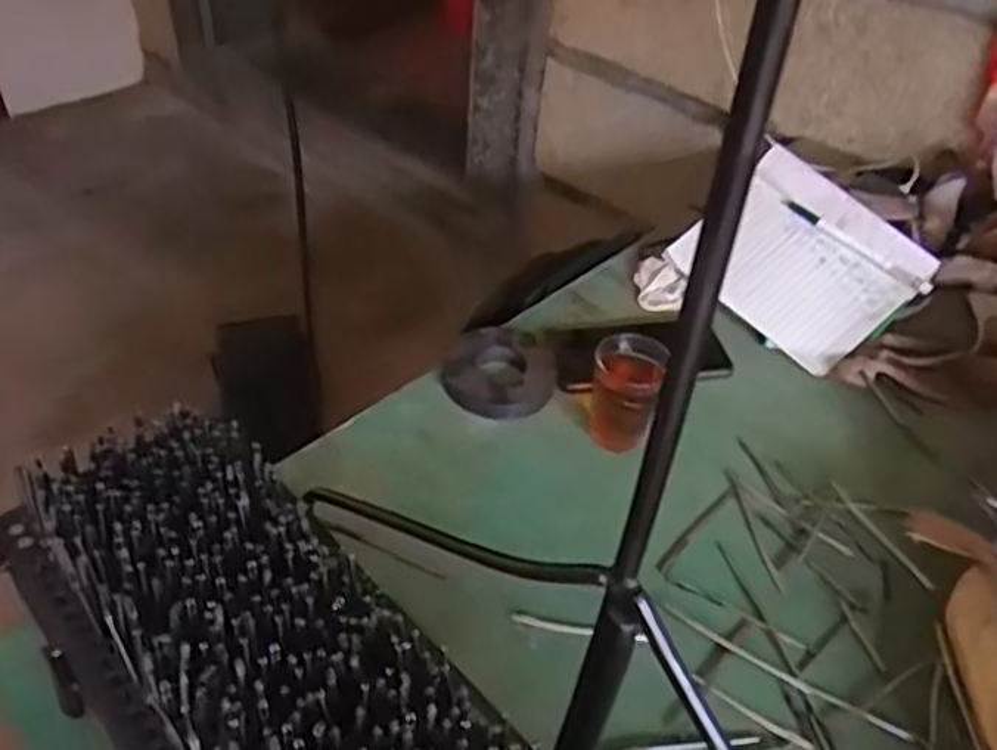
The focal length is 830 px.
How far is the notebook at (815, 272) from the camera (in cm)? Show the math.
Edge pixels: (757, 165), (928, 291)
Actual size ~ 20.7 cm
Size in pixels = sqrt((928 - 757)**2 + (291 - 165)**2) = 212 px
Depth = focal length * actual size / size in pixels = 830 * 20.7 / 212 = 81.0 cm
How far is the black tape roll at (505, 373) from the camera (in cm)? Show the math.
Edge pixels: (439, 373), (556, 373)
Actual size ~ 10.0 cm
Size in pixels = 556 - 439 = 117 px
Depth = focal length * actual size / size in pixels = 830 * 10.0 / 117 = 70.9 cm
